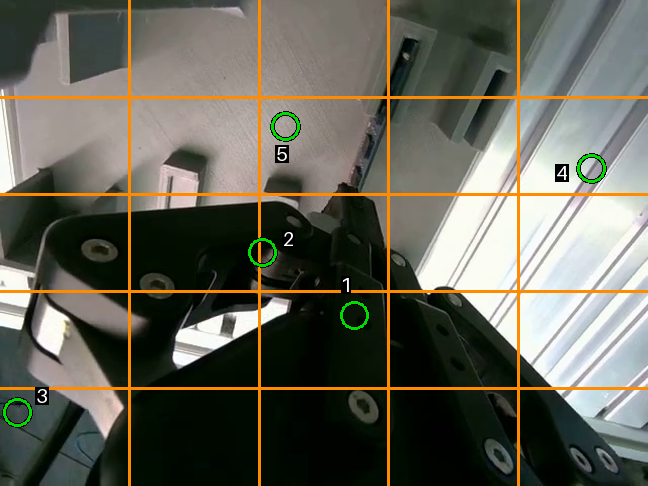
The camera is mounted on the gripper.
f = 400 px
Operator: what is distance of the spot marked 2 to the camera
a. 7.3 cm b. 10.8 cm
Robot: b
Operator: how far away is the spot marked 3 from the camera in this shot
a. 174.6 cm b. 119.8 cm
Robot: a
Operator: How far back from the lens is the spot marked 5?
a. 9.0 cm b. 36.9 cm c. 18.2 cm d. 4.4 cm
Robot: c
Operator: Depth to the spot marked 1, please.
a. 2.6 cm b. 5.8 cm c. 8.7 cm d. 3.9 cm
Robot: c
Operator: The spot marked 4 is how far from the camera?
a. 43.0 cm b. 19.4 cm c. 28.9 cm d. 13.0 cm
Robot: b
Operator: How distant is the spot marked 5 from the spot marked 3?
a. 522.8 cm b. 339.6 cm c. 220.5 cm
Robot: c
